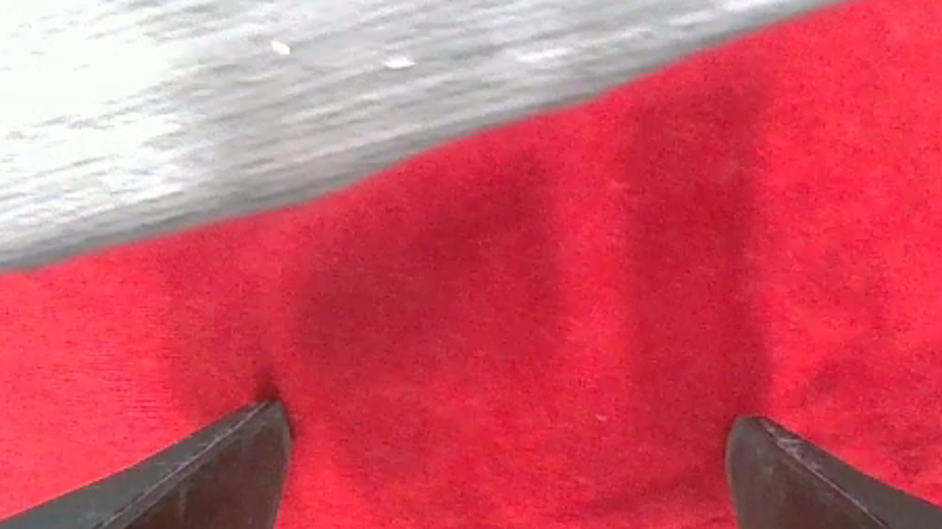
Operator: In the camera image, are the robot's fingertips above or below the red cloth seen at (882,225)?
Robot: below
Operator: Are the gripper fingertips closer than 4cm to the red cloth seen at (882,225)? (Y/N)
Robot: N
